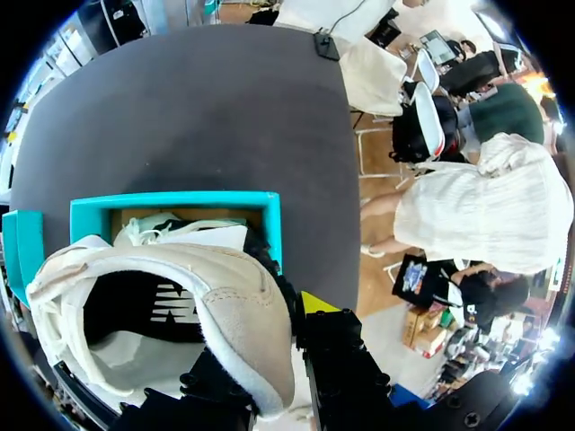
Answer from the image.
Q1. What's the 3D distance the held shoe located at column 172, row 229 to the point at column 393, row 324 in m?
A1. Looks like 1.943 meters.

Q2. How far off is the held shoe located at column 172, row 229 from whoever took this picture in m?
A2. Estimated at 0.259 meters.

Q3. Need depth of the point at column 366, row 148 from the camera. I need it in m.
A3. 1.282 meters, roughly.

Q4. What distance is there between the point at column 398, row 156 and the point at column 366, row 148 in m?
A4. I get 0.401 meters.

Q5. Which is further off, the point at column 296, row 278 or the point at column 398, row 156?
A5. I think the point at column 398, row 156.

